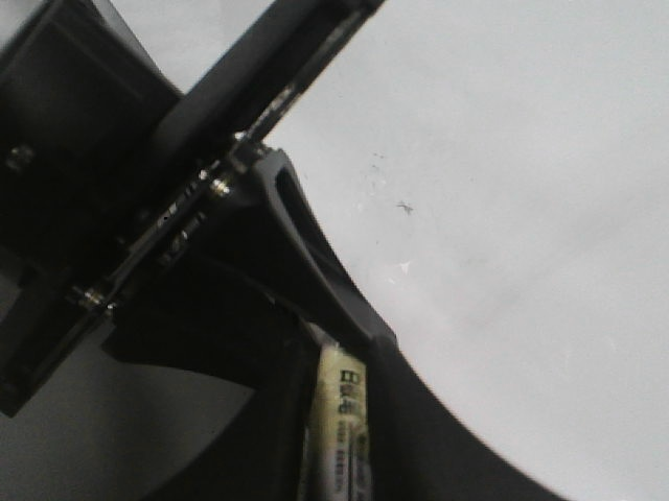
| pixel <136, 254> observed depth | 12.6 centimetres |
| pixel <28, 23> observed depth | 9.9 centimetres |
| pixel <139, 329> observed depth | 13.8 centimetres |
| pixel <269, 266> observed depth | 12.7 centimetres |
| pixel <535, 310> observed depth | 26.8 centimetres |
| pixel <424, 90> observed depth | 34.3 centimetres |
